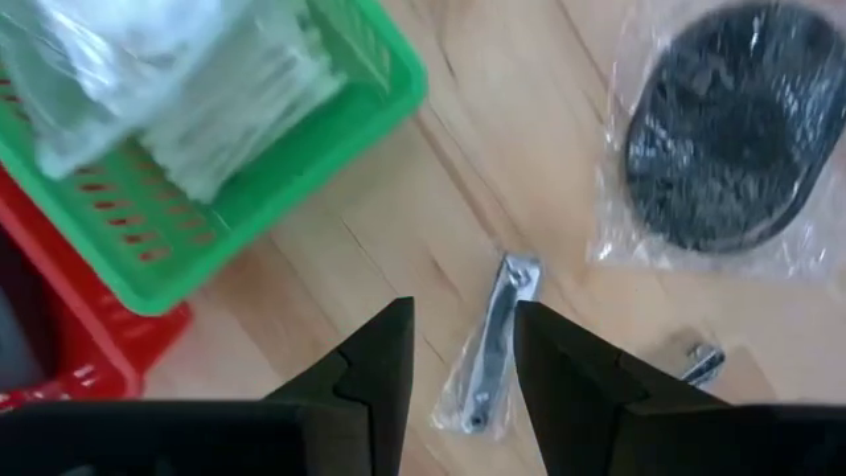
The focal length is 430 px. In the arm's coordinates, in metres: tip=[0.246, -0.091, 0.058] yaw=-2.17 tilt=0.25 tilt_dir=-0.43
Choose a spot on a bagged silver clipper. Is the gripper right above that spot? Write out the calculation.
Bagged silver clipper: at (492, 339)
Where the gripper would land: (455, 265)
Gap right in the image: about 0.016 m
Gap up in the image: about -0.030 m
Image right, in the arm's axes = (cos(yaw), sin(yaw)) = (cos(-2.17), sin(-2.17)) = (-0.564, -0.826)
Image up, in the arm's axes = (-sin(yaw), cos(yaw)) = (0.826, -0.564)
Move = gap right * image right + gap up * image up = 0.016 * (-0.564, -0.826) + (-0.030) * (0.826, -0.564) = (-0.034, 0.004) m
Goal = tip + move = (0.246, -0.091) + (-0.034, 0.004) = (0.212, -0.087) m
Length of the move = sqrt((-0.034)^2 + 0.004^2) = 0.034 m
Lined up (within 0.02 m)? 0.034 >= 0.02, so no
